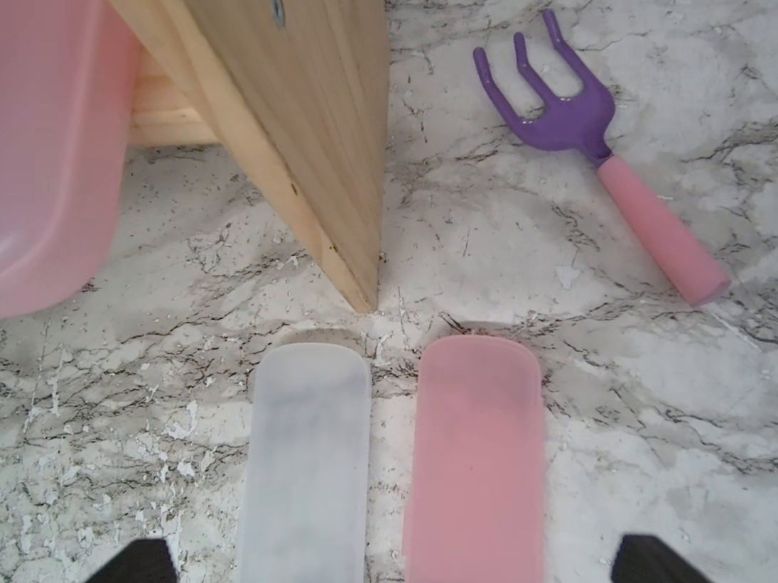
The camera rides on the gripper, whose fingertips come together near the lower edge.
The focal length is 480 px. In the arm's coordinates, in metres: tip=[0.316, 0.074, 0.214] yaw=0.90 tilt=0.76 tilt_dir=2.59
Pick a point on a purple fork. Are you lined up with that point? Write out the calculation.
Purple fork: at (572, 125)
Going straight down, the gripper lands at: (419, 493)
Offset right in the image: about 0.108 m
Offset up in the image: about 0.225 m
Image right, in the arm's axes = (cos(yaw), sin(yaw)) = (cos(0.90), sin(0.90)) = (0.622, 0.783)
Image up, in the arm's axes = (-sin(yaw), cos(yaw)) = (-0.783, 0.622)
Move = offset right * image right + offset up * image up = 0.108 * (0.622, 0.783) + 0.225 * (-0.783, 0.622) = (-0.109, 0.225) m
New position = tip + move = (0.316, 0.074) + (-0.109, 0.225) = (0.207, 0.299) m
Length of the move = sqrt((-0.109)^2 + 0.225^2) = 0.250 m
Lined up (within 0.02 m)? 0.250 >= 0.02, so no
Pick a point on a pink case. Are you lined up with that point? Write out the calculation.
Pink case: at (472, 515)
Going straight down, the gripper lands at: (419, 493)
Offset right in the image: about 0.030 m
Offset up in the image: about -0.011 m
Image right, in the arm's axes = (cos(yaw), sin(yaw)) = (cos(0.90), sin(0.90)) = (0.622, 0.783)
Image up, in the arm's axes = (-sin(yaw), cos(yaw)) = (-0.783, 0.622)
Move = offset right * image right + offset up * image up = 0.030 * (0.622, 0.783) + (-0.011) * (-0.783, 0.622) = (0.027, 0.017) m
New position = tip + move = (0.316, 0.074) + (0.027, 0.017) = (0.343, 0.091) m
Length of the move = sqrt(0.027^2 + 0.017^2) = 0.032 m
Lined up (within 0.02 m)? 0.032 >= 0.02, so no
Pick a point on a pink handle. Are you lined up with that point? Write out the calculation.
Pink handle: at (690, 267)
Going straight down, the gripper lands at: (419, 493)
Offset right in the image: about 0.165 m
Offset up in the image: about 0.122 m
Image right, in the arm's axes = (cos(yaw), sin(yaw)) = (cos(0.90), sin(0.90)) = (0.622, 0.783)
Image up, in the arm's axes = (-sin(yaw), cos(yaw)) = (-0.783, 0.622)
Move = offset right * image right + offset up * image up = 0.165 * (0.622, 0.783) + 0.122 * (-0.783, 0.622) = (0.007, 0.205) m
New position = tip + move = (0.316, 0.074) + (0.007, 0.205) = (0.323, 0.279) m
Length of the move = sqrt(0.007^2 + 0.205^2) = 0.205 m
Lined up (within 0.02 m)? 0.205 >= 0.02, so no
